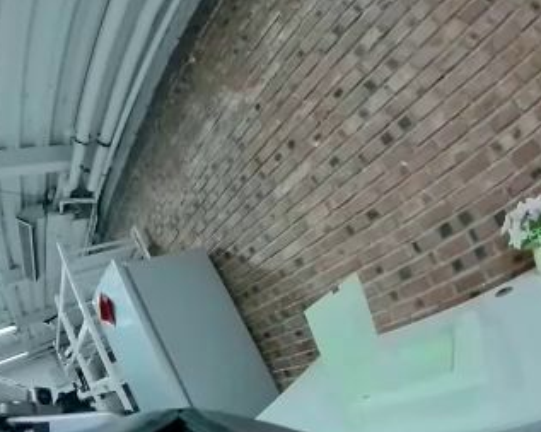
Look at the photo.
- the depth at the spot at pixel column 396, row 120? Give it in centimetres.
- 90.8 cm
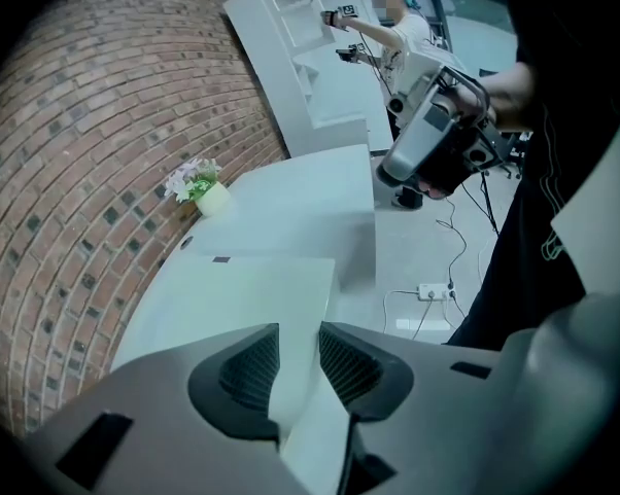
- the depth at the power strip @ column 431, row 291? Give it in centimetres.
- 72.4 cm
